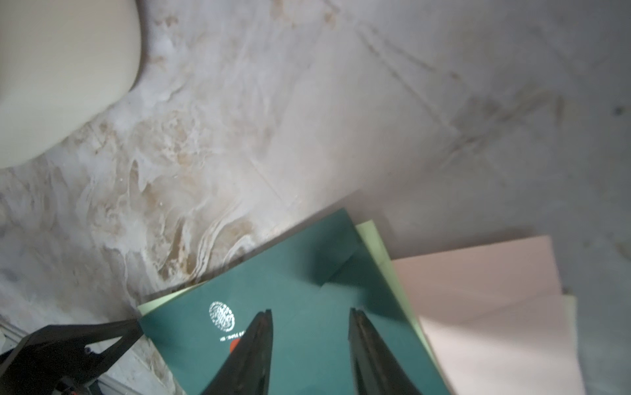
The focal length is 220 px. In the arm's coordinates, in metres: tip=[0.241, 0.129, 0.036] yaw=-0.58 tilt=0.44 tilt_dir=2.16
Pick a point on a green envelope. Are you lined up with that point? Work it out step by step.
Green envelope: pixel (316, 276)
Going straight down, the gripper lands at: (325, 294)
Gap right in the image ≈ -0.005 m
Gap up in the image ≈ 0.008 m
Image right, in the arm's axes = (cos(yaw), sin(yaw)) = (cos(-0.58), sin(-0.58)) = (0.836, -0.548)
Image up, in the arm's axes = (-sin(yaw), cos(yaw)) = (0.548, 0.836)
Move = gap right · image right + gap up · image up = -0.005 · (0.836, -0.548) + 0.008 · (0.548, 0.836) = (0.000, 0.009) m
Goal = tip + move = (0.241, 0.129) + (0.000, 0.009) = (0.241, 0.138) m
Distance to move = √(0.000² + 0.009²) = 0.009 m
Lined up (within 0.02 m)? 0.009 < 0.02, so yes
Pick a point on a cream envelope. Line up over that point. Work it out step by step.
Cream envelope: pixel (485, 297)
Going straight down, the gripper lands at: (325, 294)
Gap right in the image ≈ 0.065 m
Gap up in the image ≈ 0.014 m
Image right, in the arm's axes = (cos(yaw), sin(yaw)) = (cos(-0.58), sin(-0.58)) = (0.836, -0.548)
Image up, in the arm's axes = (-sin(yaw), cos(yaw)) = (0.548, 0.836)
Move = gap right · image right + gap up · image up = 0.065 · (0.836, -0.548) + 0.014 · (0.548, 0.836) = (0.062, -0.024) m
Goal = tip + move = (0.241, 0.129) + (0.062, -0.024) = (0.303, 0.105) m
Distance to move = √(0.062² + (-0.024)²) = 0.066 m
Lined up to begin with (within 0.02 m)? 0.066 ≥ 0.02, so no
